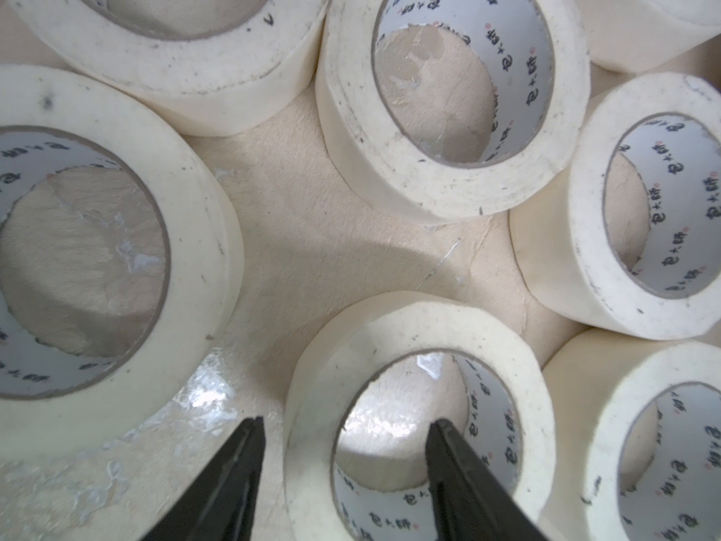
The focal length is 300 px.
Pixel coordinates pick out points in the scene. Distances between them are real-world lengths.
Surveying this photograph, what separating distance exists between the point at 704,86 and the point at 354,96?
6.85 inches

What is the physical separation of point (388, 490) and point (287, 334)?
0.088 metres

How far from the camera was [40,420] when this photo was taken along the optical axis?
93 millimetres

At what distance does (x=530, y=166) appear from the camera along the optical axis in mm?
130

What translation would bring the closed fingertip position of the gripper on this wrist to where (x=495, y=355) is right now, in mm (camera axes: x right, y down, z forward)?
(56, -17, 25)

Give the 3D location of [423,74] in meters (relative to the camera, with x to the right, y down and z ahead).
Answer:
(0.032, -0.094, 0.154)

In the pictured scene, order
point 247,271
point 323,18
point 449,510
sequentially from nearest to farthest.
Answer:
point 449,510 < point 323,18 < point 247,271

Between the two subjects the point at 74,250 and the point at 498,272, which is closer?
the point at 74,250

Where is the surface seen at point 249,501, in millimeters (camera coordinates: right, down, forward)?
(-30, 58, 82)

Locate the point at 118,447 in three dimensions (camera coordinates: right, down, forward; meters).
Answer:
(-0.103, 0.071, 0.127)

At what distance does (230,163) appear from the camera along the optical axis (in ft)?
0.439

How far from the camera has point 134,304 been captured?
0.416 ft

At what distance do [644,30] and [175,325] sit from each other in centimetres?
23.8

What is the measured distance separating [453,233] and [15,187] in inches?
7.42

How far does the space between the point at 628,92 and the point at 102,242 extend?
24.3cm

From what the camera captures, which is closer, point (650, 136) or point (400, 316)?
point (400, 316)

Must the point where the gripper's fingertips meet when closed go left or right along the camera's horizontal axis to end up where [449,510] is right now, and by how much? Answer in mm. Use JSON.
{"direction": "right", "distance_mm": 27}

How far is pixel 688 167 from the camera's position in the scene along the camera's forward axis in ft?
0.540

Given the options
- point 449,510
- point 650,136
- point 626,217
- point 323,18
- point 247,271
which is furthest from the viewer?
point 626,217

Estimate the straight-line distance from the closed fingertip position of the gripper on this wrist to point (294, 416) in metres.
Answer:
0.019

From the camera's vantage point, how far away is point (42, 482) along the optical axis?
0.121 meters

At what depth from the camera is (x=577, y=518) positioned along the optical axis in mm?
143

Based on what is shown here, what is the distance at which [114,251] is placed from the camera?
12.5 centimetres

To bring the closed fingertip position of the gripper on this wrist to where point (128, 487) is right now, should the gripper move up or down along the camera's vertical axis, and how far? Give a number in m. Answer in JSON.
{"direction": "down", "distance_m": 0.039}

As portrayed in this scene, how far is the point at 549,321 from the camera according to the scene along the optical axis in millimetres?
173

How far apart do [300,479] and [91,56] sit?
0.146m

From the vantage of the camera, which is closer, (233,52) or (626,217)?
(233,52)
